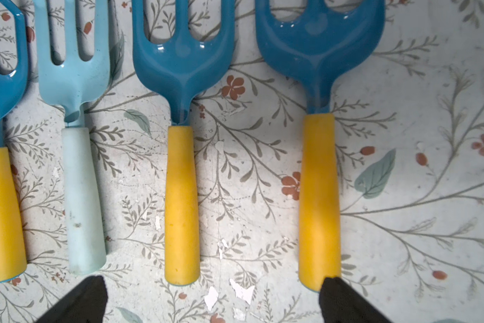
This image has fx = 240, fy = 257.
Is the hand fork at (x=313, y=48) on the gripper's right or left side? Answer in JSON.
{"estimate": "right"}
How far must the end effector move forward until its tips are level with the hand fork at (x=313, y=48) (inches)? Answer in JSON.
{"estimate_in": 3.7}
